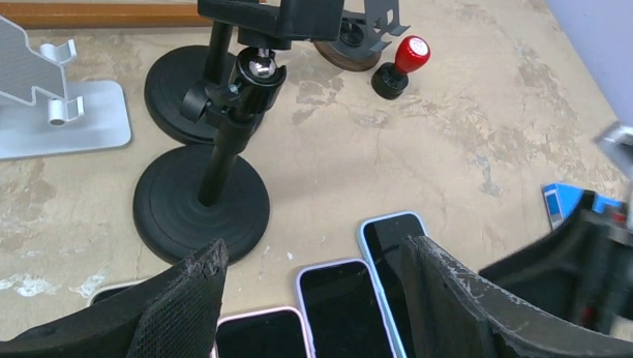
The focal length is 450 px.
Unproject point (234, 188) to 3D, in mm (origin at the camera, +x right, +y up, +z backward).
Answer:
(-71, -8, -393)

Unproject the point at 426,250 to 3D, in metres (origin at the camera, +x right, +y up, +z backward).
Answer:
(0.032, -0.021, -0.129)

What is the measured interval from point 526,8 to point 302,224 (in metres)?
0.600

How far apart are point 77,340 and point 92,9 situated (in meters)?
0.420

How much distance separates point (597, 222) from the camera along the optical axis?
26.7 centimetres

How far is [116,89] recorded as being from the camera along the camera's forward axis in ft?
1.326

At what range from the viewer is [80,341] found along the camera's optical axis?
0.070 metres

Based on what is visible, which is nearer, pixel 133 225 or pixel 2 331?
pixel 2 331

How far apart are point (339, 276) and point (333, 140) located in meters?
0.148

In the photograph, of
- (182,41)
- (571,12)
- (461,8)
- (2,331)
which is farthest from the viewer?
(571,12)

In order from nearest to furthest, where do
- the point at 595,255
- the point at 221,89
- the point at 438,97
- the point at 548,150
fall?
the point at 221,89, the point at 595,255, the point at 438,97, the point at 548,150

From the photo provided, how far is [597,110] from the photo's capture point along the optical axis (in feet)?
2.258

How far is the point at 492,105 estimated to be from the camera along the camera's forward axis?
59.6cm

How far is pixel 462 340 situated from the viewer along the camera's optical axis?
3.57 inches

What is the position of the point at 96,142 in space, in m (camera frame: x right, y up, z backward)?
(-0.181, 0.031, -0.379)

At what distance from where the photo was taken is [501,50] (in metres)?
0.660

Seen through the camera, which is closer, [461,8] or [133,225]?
[133,225]

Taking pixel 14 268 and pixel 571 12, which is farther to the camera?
pixel 571 12

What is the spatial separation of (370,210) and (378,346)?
132mm

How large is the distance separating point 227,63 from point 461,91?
12.49 inches

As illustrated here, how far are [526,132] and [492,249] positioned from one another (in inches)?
8.01

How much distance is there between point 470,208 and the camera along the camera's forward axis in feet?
1.645

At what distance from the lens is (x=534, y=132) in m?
0.603
